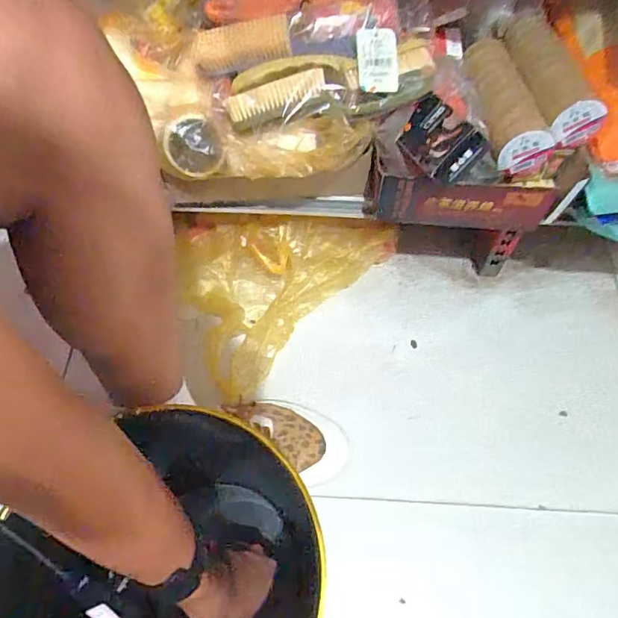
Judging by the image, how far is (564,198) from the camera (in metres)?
0.548

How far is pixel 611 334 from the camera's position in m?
0.693

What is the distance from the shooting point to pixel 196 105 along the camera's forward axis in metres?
0.537

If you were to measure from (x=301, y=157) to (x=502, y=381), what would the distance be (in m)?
0.410

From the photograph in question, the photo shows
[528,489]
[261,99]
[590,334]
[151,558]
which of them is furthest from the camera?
[590,334]

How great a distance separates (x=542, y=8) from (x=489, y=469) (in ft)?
1.860

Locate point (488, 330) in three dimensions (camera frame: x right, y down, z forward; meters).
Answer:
(0.258, 0.031, 0.704)

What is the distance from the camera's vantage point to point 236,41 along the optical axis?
1.646 ft

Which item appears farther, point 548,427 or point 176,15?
point 548,427

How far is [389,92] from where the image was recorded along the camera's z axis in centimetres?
50.7

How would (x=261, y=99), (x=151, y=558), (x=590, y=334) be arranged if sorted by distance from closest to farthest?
(x=151, y=558)
(x=261, y=99)
(x=590, y=334)

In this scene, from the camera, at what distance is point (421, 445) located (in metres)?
0.635

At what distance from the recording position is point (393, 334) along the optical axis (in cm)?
70.6

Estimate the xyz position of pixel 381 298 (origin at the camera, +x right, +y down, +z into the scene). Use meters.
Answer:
(0.108, -0.016, 0.730)

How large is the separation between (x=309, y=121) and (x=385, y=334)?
32.6cm

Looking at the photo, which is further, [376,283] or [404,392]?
[376,283]

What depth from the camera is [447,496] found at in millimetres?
604

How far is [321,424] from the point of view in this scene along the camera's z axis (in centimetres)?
61.9

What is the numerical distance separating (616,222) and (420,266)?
0.272m

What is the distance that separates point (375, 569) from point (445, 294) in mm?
387

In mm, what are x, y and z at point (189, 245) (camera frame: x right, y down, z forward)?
(-176, -94, 723)

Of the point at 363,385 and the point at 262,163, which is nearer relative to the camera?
the point at 262,163

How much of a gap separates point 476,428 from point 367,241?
294 millimetres
